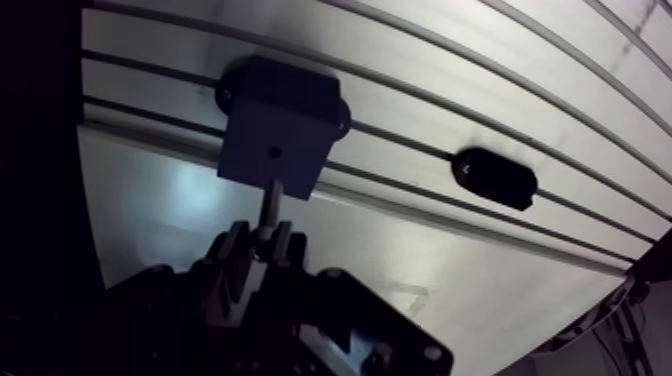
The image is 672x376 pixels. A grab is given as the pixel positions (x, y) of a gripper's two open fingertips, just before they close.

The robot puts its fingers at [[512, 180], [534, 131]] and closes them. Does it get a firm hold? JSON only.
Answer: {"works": false, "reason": "finger_hits_object"}

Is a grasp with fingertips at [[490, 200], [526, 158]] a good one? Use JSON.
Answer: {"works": true}

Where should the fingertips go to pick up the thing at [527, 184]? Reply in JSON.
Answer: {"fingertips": [[486, 201], [525, 156]]}

